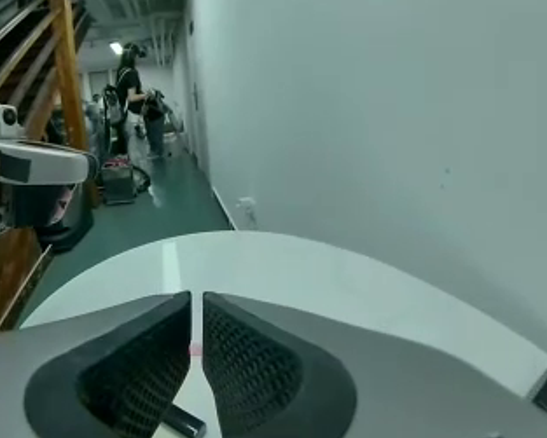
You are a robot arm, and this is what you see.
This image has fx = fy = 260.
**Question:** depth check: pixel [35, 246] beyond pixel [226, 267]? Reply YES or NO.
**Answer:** YES

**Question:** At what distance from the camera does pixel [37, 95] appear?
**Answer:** Approx. 1.26 meters

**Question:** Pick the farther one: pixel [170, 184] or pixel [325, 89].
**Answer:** Pixel [170, 184]

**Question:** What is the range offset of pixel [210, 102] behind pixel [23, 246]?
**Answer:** Approx. 0.79 meters

